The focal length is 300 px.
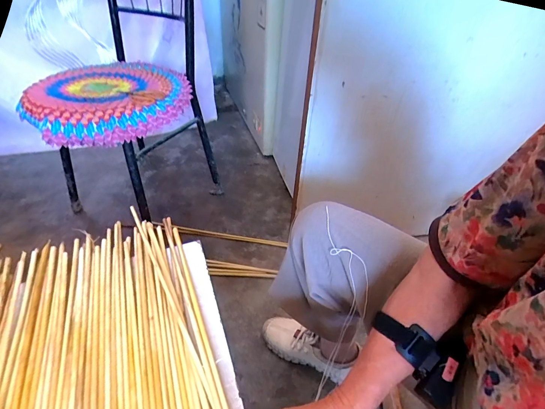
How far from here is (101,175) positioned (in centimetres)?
112.9

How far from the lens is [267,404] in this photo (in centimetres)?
62.3

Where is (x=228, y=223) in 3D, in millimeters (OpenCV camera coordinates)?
(-141, 60, 976)

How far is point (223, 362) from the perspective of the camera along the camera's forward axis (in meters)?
0.39

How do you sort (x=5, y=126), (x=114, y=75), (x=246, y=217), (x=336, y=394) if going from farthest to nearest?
(x=5, y=126), (x=246, y=217), (x=114, y=75), (x=336, y=394)

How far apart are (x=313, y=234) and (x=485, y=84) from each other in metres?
0.53

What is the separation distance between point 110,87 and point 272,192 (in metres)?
0.60

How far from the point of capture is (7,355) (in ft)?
1.23

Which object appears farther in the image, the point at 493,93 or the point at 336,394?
the point at 493,93

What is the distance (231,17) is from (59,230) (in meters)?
1.21

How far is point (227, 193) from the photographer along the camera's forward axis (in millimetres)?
1081

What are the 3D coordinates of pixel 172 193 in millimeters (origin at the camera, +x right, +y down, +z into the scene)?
(-356, -38, 1068)

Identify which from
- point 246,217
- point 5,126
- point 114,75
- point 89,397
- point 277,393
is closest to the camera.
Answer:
point 89,397

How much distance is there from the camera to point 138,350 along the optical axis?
1.295ft

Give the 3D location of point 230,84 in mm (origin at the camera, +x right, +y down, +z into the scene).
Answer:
(-221, -629, 1576)

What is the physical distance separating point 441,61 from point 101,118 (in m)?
0.69

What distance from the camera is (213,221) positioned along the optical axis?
98.5cm

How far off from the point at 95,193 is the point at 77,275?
688mm

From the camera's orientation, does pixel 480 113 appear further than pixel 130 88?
No

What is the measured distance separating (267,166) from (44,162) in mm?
837

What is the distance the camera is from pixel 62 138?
65.3 cm

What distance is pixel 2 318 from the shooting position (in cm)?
41.0

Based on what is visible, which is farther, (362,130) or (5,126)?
(5,126)
